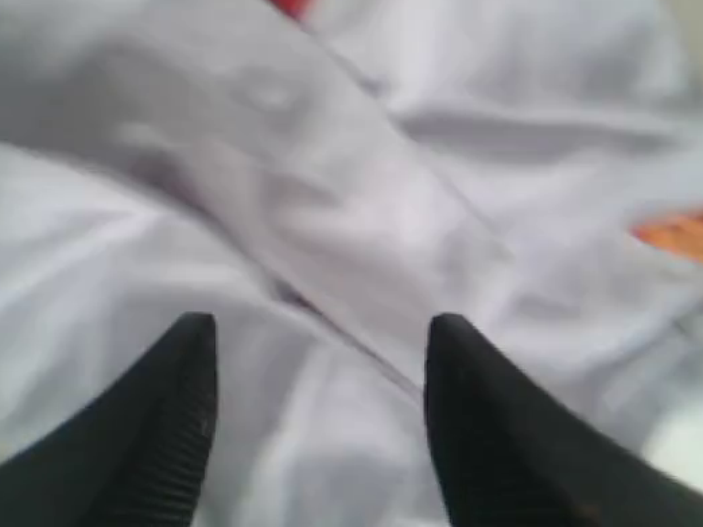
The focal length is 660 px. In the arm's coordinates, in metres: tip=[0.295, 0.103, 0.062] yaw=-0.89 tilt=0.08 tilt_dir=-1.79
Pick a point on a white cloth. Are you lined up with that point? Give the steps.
White cloth: pixel (334, 190)
Spot straight below the gripper: (303, 184)
Error right in the picture ≈ 0.009 m
Error up in the picture ≈ -0.002 m
Picture right, in the arm's axes = (cos(yaw), sin(yaw)) = (cos(-0.89), sin(-0.89)) = (0.629, -0.777)
Picture up, in the arm's axes = (-sin(yaw), cos(yaw)) = (0.777, 0.629)
Move = error right · picture right + error up · picture up = 0.009 · (0.629, -0.777) + (-0.002) · (0.777, 0.629) = (0.004, -0.008) m
New position = tip + move = (0.295, 0.103) + (0.004, -0.008) = (0.299, 0.095) m
Length of the move = √(0.004² + (-0.008)²) = 0.009 m
Lined up (within 0.02 m)? 0.009 < 0.02, so yes
